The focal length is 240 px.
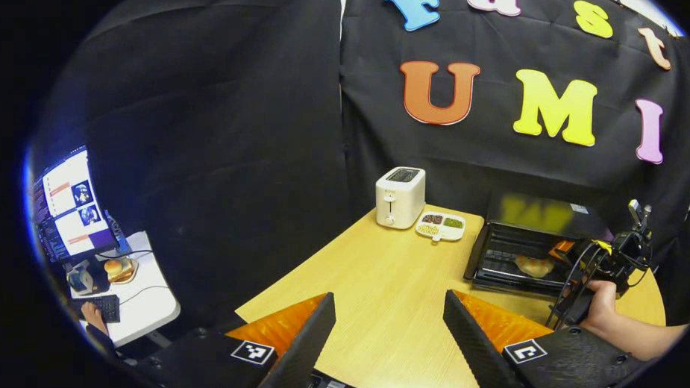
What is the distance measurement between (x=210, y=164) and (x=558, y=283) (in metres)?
0.991

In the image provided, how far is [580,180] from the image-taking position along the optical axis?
1.794 ft

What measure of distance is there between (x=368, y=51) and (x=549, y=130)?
0.796m

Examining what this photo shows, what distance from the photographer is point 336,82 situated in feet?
2.852

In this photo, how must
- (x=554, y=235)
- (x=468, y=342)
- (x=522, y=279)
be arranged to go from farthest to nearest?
(x=522, y=279)
(x=554, y=235)
(x=468, y=342)

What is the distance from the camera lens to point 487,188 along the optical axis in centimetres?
77.4

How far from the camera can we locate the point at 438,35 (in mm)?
671

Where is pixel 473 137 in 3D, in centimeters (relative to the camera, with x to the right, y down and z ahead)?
(46.0, -24.0, 75.7)

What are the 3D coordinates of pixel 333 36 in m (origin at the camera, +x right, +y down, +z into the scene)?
(-0.090, -0.723, 0.779)

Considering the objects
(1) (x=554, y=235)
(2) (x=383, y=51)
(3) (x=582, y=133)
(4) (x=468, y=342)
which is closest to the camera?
(4) (x=468, y=342)

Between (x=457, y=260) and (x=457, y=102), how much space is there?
63.1cm

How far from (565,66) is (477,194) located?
2.308 feet

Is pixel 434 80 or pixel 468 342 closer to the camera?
pixel 468 342

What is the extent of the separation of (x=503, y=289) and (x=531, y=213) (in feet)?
0.666

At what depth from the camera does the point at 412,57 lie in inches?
29.82

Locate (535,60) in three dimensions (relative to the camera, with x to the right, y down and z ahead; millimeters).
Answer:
(649, -573, 520)

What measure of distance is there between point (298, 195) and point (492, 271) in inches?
28.27

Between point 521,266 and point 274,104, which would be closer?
point 521,266

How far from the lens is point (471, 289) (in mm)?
430

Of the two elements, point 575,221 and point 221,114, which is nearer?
point 575,221

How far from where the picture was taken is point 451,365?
0.266 metres

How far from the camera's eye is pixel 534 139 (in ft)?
2.077

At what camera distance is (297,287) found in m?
0.483
